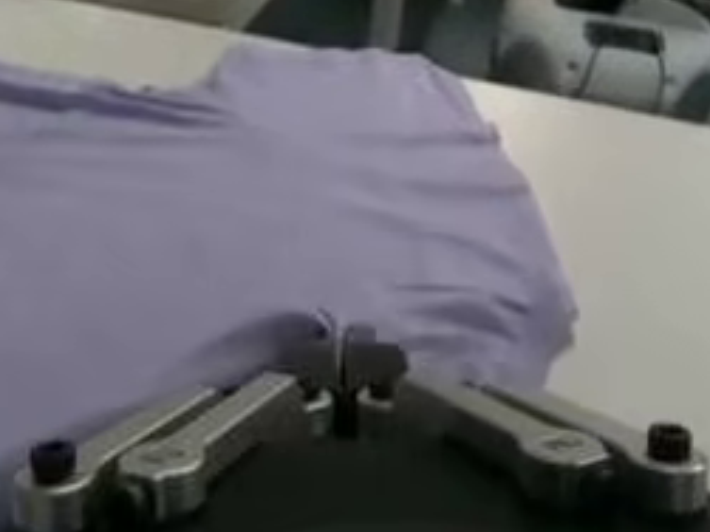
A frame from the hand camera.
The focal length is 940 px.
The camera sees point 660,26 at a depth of 224.9 centimetres.
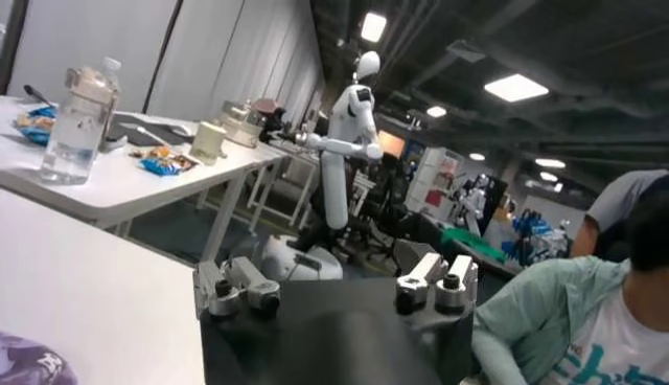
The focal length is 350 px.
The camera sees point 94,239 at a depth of 48.3 centimetres.
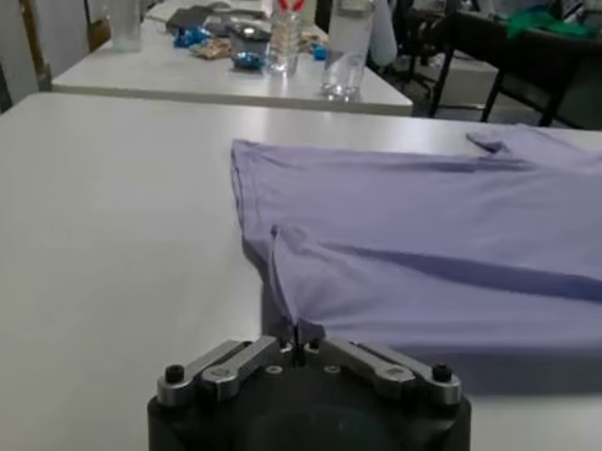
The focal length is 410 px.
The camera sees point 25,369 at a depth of 20.0 centimetres.
